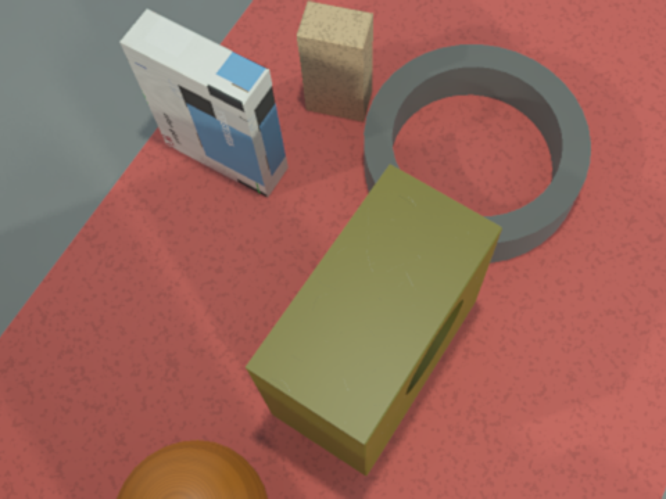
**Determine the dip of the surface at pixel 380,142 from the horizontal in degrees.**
0

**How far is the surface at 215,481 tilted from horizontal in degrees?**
35

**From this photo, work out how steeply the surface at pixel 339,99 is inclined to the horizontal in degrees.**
90

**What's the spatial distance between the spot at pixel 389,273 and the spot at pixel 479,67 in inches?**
6

